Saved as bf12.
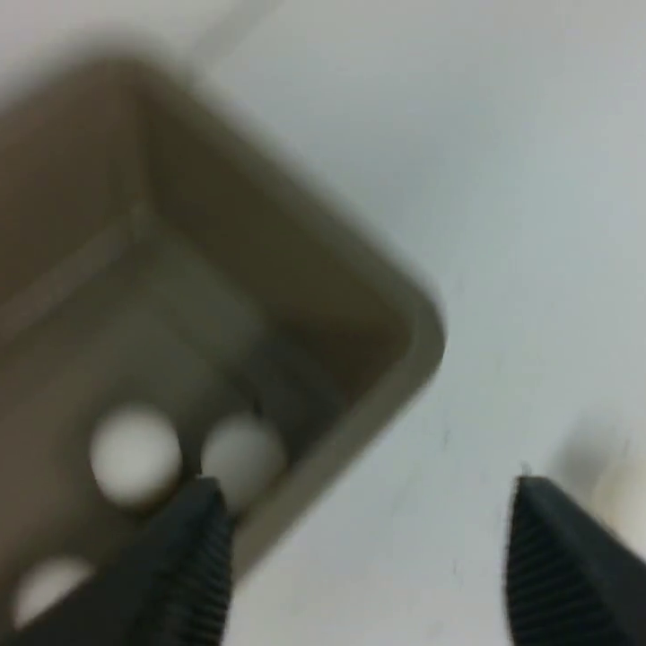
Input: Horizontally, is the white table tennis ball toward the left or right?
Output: left
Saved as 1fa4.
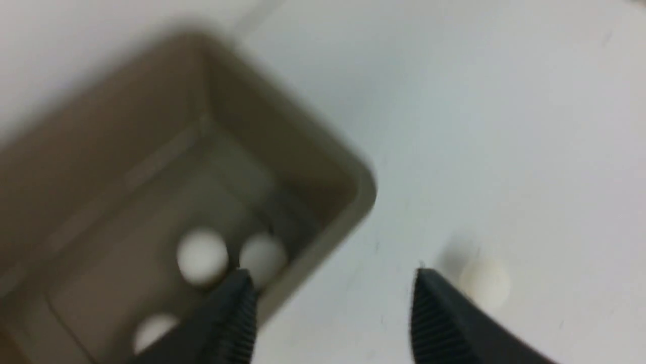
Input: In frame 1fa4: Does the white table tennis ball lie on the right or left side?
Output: left
